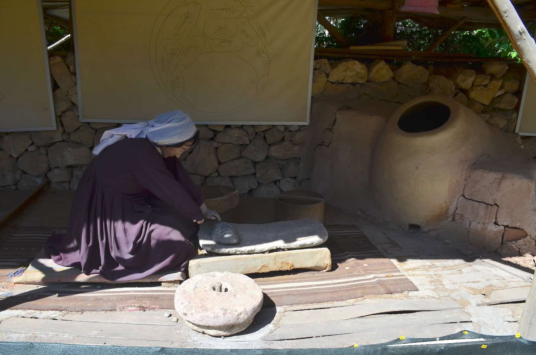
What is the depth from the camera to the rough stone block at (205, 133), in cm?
486.3
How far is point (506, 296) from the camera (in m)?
2.986
